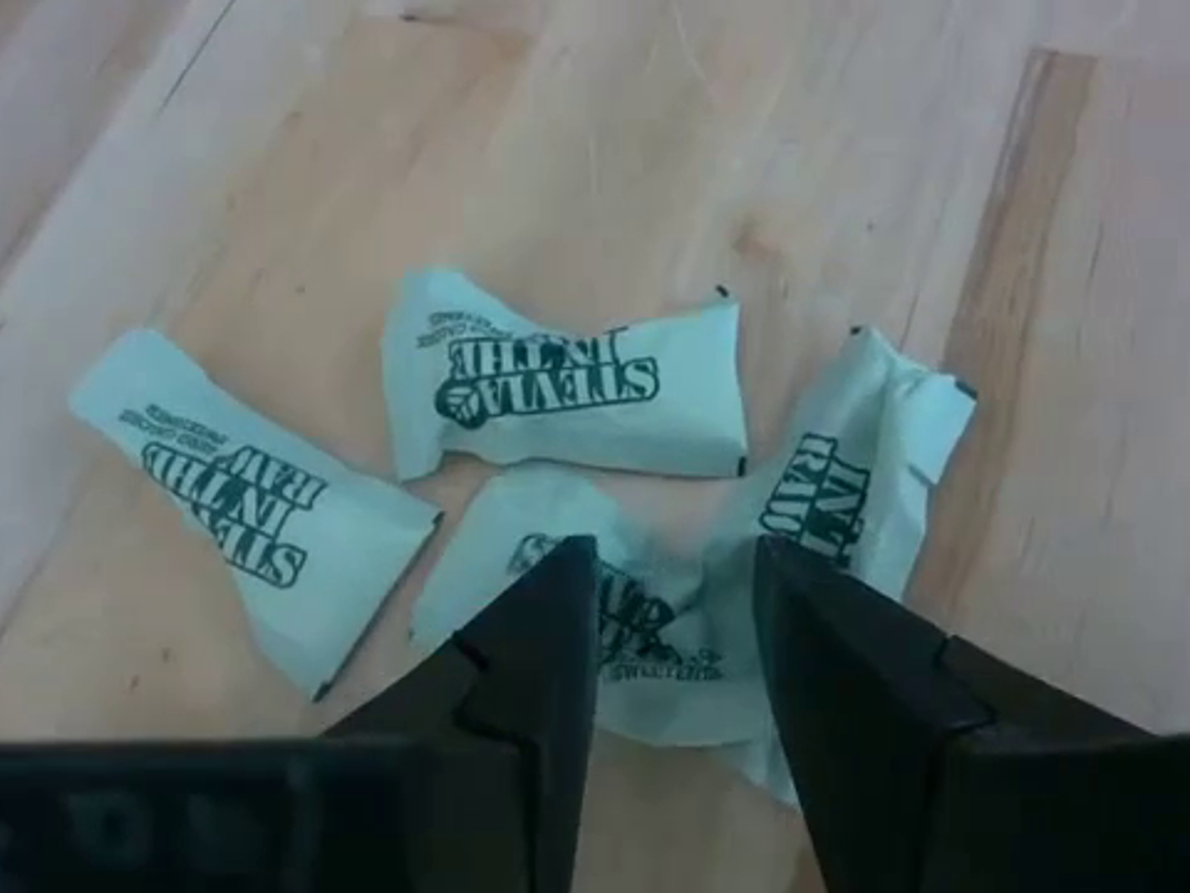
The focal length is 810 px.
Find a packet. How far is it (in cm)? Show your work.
Pixel: (316, 532)
Edge pixels: (72, 398), (378, 606)
Size in pixels = sqrt((378 - 72)^2 + (606 - 398)^2) = 370 px
True size ≈ 5.9 cm
Depth = focal length * true size / size in pixels = 810 * 5.9 / 370 = 12.9 cm
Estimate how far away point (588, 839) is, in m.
0.105
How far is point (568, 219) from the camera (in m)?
0.140
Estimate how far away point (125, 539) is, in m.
0.136
